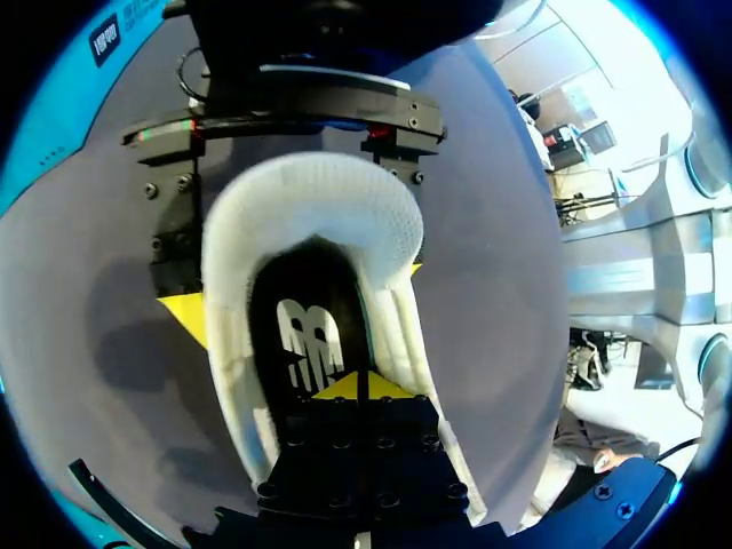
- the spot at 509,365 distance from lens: 0.227 m
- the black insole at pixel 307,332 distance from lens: 0.107 m
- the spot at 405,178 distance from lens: 0.097 m
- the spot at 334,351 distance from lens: 0.111 m
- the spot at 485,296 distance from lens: 0.214 m
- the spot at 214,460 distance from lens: 0.112 m
